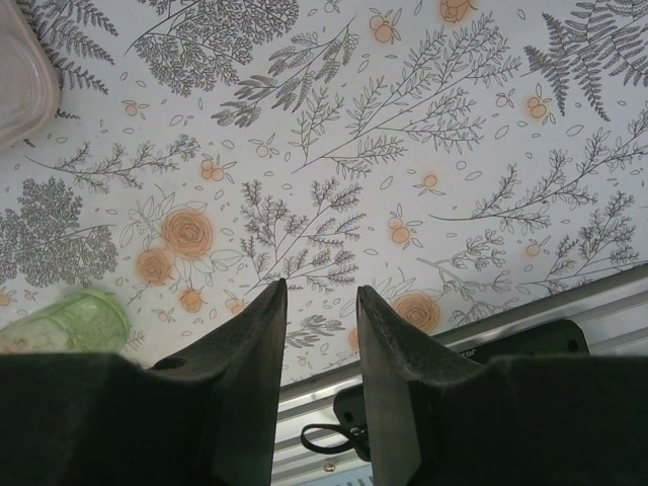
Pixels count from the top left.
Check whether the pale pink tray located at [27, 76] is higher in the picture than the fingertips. Yes
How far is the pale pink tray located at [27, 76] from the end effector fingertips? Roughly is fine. Approximately 0.26 meters
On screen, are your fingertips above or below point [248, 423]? Above
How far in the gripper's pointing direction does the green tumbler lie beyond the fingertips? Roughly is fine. Approximately 0.06 meters
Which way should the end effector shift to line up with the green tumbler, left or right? Left
